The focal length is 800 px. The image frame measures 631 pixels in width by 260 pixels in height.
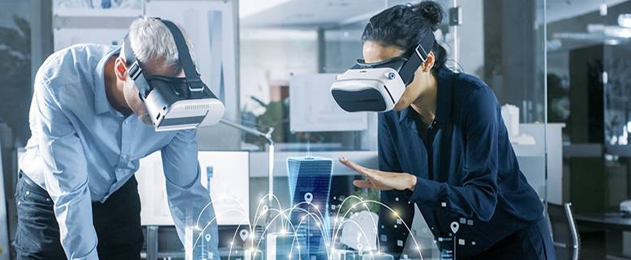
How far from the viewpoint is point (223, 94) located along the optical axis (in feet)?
14.3

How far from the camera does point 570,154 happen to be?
8090 millimetres

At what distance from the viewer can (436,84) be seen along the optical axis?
229 centimetres

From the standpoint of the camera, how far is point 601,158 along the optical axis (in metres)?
7.97

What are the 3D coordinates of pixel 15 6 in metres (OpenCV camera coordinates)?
(-1.78, -0.73, 4.75)

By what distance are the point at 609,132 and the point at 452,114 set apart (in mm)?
6109

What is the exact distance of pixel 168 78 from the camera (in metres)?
2.01

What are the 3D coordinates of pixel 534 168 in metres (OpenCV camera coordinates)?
(1.30, 0.23, 4.78)

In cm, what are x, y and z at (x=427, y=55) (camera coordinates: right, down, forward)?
(31, -21, 221)

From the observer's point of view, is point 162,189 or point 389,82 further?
point 162,189

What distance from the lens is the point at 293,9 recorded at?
5.55 metres

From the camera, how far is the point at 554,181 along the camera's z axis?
5.49 m

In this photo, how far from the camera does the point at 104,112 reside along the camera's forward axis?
2.38 m

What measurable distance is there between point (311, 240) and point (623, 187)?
6443mm

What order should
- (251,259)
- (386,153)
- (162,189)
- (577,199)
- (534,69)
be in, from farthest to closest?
(577,199)
(534,69)
(162,189)
(386,153)
(251,259)

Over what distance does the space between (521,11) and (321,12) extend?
1.51 metres

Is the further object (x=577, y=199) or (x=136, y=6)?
(x=577, y=199)

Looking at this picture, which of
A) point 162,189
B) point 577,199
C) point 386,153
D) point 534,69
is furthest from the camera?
point 577,199

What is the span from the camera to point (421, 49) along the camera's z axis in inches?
86.2

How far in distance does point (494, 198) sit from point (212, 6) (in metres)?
2.53

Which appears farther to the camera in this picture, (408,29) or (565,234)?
(565,234)

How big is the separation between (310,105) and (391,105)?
7.86ft

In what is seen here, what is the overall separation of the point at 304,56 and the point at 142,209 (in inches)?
85.1
